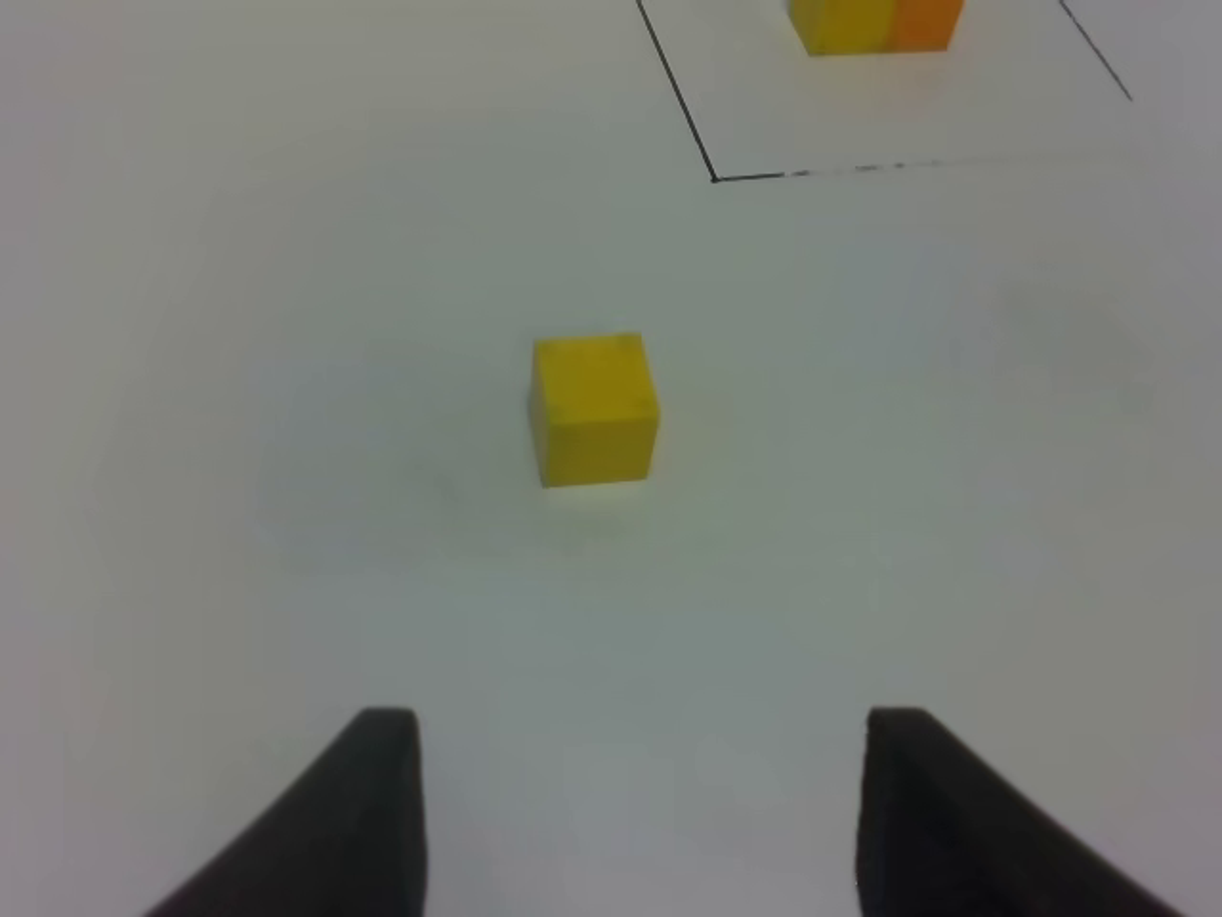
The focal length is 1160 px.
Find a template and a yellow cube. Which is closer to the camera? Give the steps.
Template: at (881, 107), depth ≈ 55.1 cm
Yellow cube: at (594, 405), depth ≈ 38.0 cm
Depths: 38.0 < 55.1
Answer: yellow cube
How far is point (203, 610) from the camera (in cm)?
37.4
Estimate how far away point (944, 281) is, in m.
0.483
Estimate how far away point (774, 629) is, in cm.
38.1
